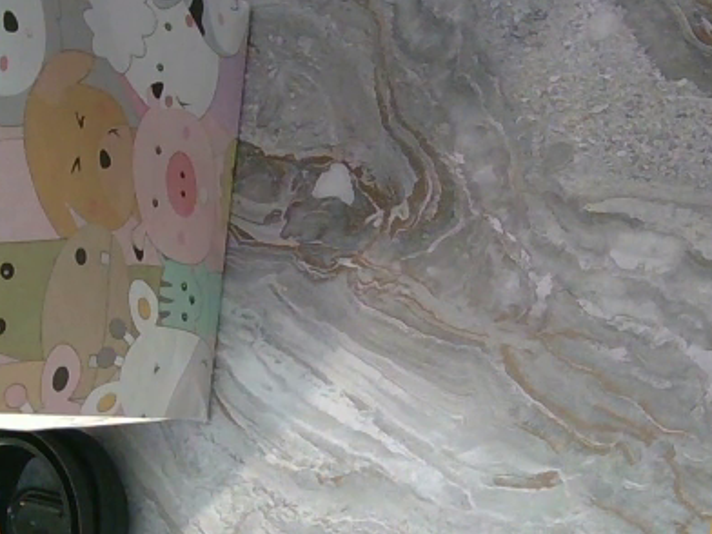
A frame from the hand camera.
What distance is pixel [407, 229] from the camera at? Answer: I'd estimate 299 millimeters.
Is it pixel [562, 217] or pixel [373, 35] that's closer to the camera? Answer: It's pixel [562, 217].
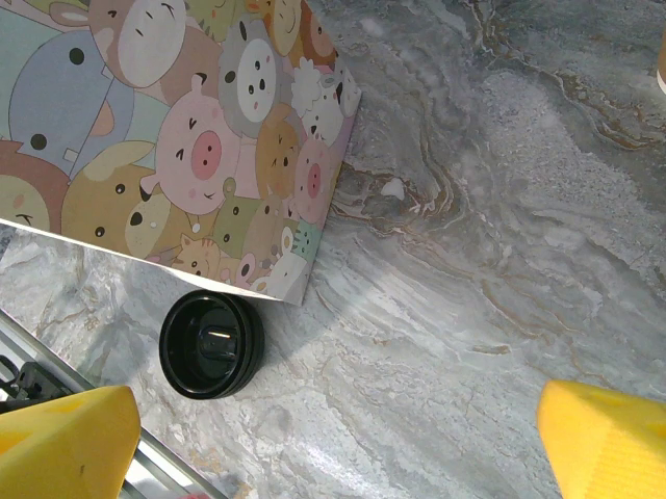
What distance is pixel [389, 282] from the camera at? Answer: I'd estimate 325 millimeters.
Is it pixel [543, 256] or pixel [183, 298] that's closer to the camera? Answer: It's pixel [543, 256].
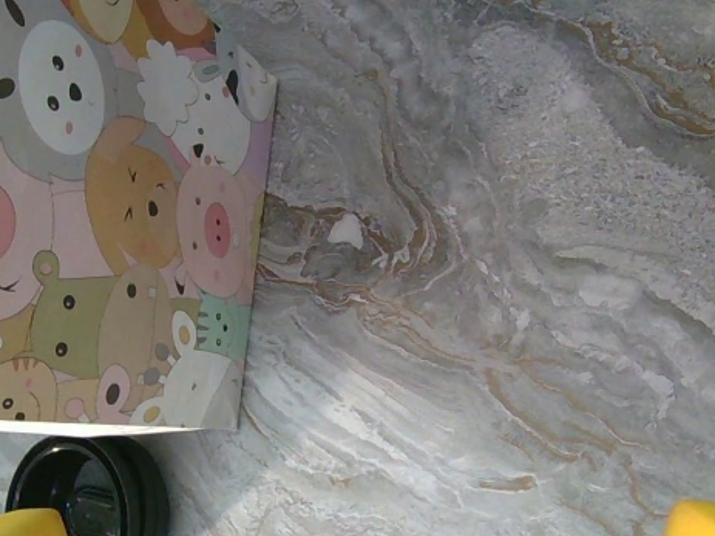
What distance is pixel [33, 314] from the camera at? Answer: I'd estimate 216 millimeters.
Is it pixel [654, 3] or pixel [237, 402] that's closer to the camera? Answer: It's pixel [654, 3].
